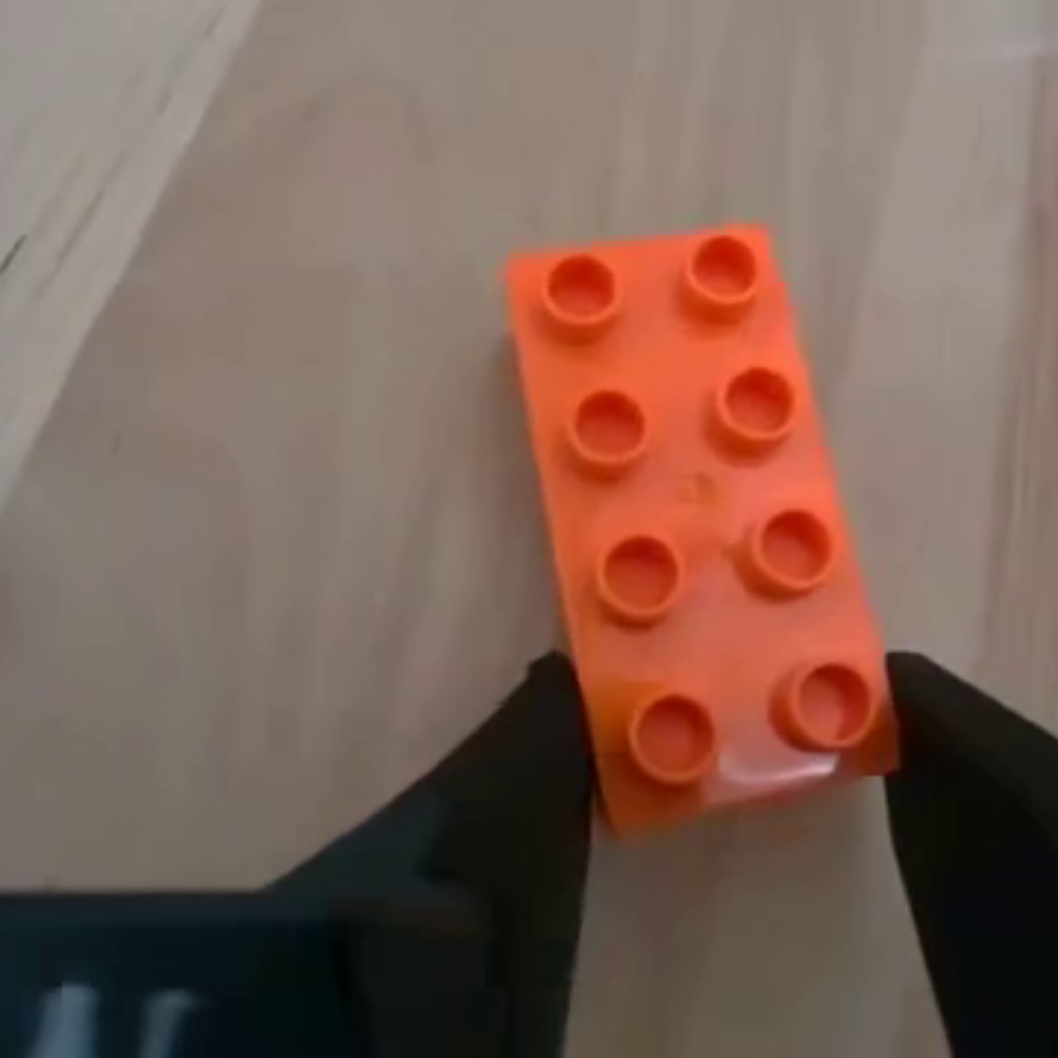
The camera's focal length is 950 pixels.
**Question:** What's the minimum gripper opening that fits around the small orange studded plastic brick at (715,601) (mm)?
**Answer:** Maybe 31 mm.

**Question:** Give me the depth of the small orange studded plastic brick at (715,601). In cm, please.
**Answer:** 9.8 cm from the camera.

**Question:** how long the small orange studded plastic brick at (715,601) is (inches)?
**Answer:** I'd put the small orange studded plastic brick at (715,601) at 2.4 in.

